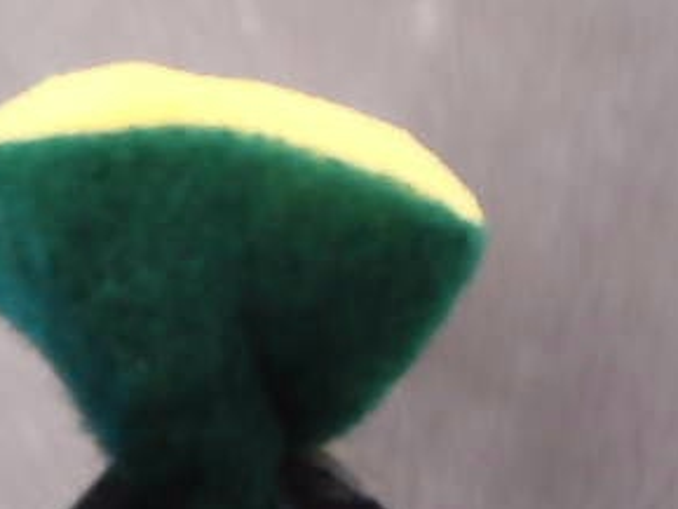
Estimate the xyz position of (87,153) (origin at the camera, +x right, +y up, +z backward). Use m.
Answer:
(-0.024, 0.010, -0.098)

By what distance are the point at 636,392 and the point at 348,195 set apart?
312 millimetres

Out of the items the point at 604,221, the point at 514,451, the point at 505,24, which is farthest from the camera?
the point at 505,24

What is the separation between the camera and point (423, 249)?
0.113 metres

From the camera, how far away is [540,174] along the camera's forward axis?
0.423 metres

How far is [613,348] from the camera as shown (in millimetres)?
401

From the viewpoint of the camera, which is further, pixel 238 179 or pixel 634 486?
pixel 634 486

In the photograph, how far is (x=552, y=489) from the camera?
374mm

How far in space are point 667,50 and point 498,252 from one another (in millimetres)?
127

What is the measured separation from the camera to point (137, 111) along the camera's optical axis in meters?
0.110

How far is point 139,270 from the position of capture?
0.098 metres

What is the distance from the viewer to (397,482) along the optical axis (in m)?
0.363

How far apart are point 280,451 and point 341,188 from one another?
0.094 feet

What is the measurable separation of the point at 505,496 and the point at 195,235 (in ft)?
0.954

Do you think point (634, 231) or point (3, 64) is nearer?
point (3, 64)

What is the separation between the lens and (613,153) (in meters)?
0.434

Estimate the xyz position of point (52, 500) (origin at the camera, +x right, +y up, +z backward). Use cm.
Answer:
(-9.2, -7.9, -33.5)

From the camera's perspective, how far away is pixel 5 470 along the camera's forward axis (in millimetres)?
335

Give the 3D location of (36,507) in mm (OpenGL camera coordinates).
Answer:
(-96, -81, -333)

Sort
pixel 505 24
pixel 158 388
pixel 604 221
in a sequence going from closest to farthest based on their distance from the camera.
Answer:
pixel 158 388, pixel 604 221, pixel 505 24

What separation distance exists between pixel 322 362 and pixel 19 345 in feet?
0.869

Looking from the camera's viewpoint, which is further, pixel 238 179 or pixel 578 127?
pixel 578 127
